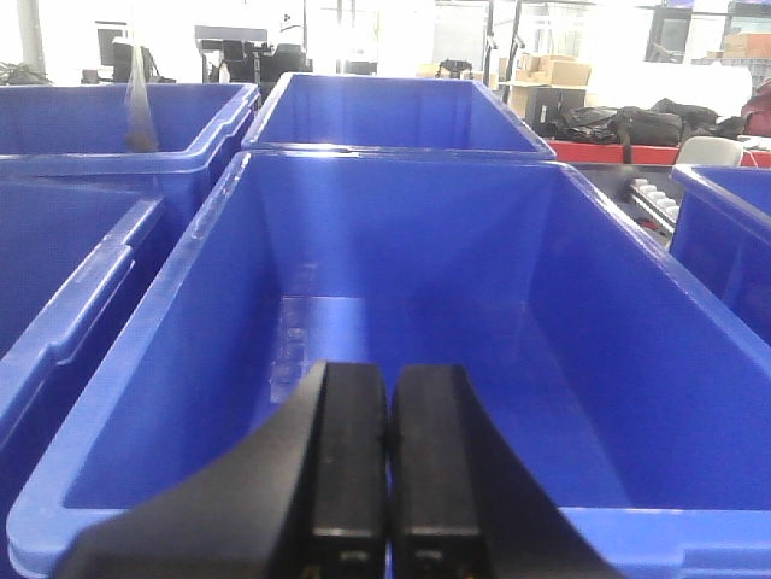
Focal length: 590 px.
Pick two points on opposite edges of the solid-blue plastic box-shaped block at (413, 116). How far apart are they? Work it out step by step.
Physical size ≈ 34.4 cm
Endpoints: (260, 110), (521, 121)
Size in the image = √((521 − 260)² + (121 − 110)²) = 261 px
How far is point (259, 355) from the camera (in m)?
0.566
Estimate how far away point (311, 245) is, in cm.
64.4
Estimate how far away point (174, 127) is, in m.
0.803
